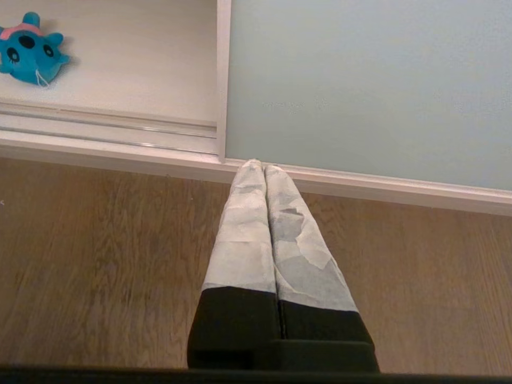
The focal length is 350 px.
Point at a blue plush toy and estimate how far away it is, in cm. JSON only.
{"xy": [32, 59], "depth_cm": 72.2}
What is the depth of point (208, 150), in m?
0.75
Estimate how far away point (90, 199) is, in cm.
76.0
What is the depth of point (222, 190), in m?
0.78
